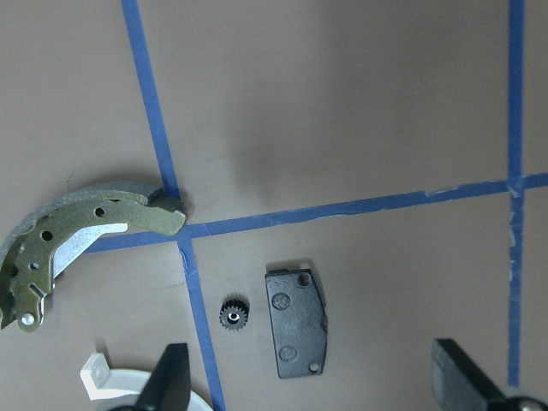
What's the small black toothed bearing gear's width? 2.0 centimeters
